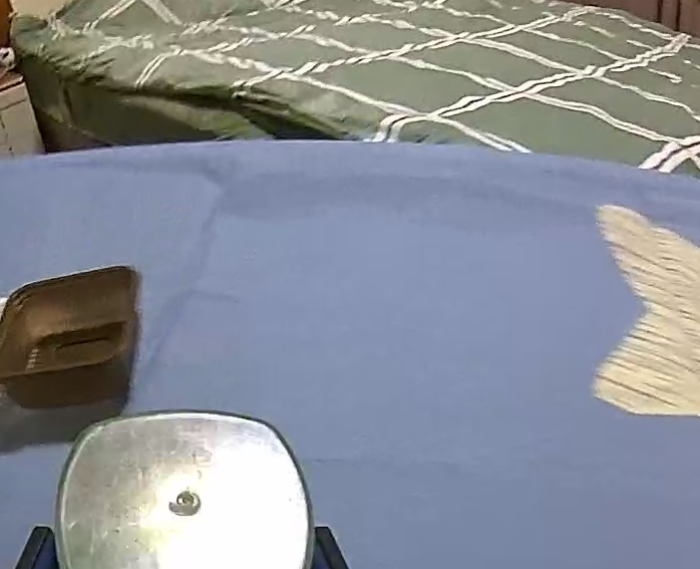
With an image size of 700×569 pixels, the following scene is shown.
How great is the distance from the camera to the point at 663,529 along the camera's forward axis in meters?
0.201

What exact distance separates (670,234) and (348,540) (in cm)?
27.7

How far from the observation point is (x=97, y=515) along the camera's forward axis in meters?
0.096

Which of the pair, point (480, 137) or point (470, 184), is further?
point (480, 137)

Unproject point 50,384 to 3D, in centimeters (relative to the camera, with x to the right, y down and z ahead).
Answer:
(-12.4, 4.0, 23.4)

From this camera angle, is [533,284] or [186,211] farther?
[186,211]

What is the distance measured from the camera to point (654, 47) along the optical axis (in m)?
1.603

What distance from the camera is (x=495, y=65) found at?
1.271 meters

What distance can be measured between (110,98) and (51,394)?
1.322 metres

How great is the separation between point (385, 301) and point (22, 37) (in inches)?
80.65

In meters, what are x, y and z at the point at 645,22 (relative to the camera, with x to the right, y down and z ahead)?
(1.117, -0.958, 1.907)

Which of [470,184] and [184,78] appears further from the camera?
[184,78]

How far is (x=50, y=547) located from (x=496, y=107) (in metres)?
1.044

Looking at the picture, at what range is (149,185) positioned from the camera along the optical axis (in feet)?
1.248

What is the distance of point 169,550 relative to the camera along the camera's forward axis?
9.2 centimetres

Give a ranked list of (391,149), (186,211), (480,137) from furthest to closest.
(480,137) → (391,149) → (186,211)

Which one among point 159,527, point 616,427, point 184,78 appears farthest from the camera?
point 184,78

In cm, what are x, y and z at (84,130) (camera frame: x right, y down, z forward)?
(-70.5, -44.9, 157.0)

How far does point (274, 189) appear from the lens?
37.3cm

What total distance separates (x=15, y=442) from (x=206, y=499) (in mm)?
171

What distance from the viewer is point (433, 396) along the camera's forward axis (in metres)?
0.252

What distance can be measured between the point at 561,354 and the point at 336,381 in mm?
106

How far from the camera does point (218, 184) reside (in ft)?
1.244
